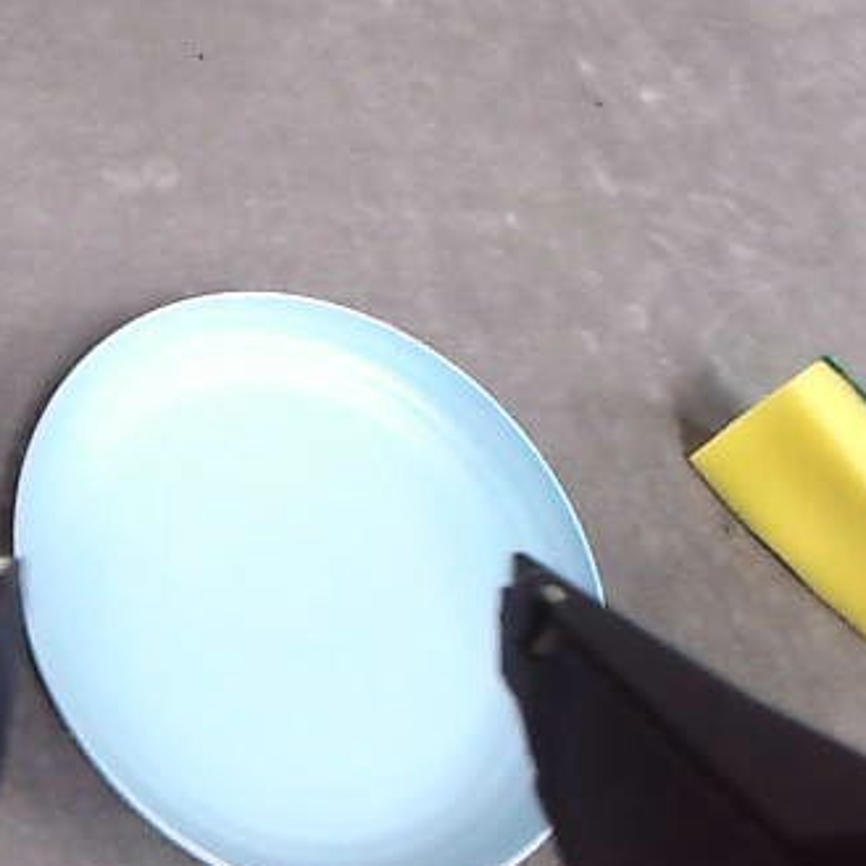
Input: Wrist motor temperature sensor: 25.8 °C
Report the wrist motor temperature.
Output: The wrist motor temperature is 25.8 °C.
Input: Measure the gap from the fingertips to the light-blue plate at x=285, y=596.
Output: roughly 259 mm
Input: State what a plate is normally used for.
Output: Serving or holding food.
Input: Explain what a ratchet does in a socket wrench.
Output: It lets the handle swing back freely while turning the fastener in only one direction.
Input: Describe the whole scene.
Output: A round, pale blue dish rests on a mottled grey surface, with a black gripper finger reaching over its right side. At the right edge, part of a yellow object with a bit of green along its edge is visible. Another dark part shows at the left edge.
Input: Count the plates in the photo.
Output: One plate.
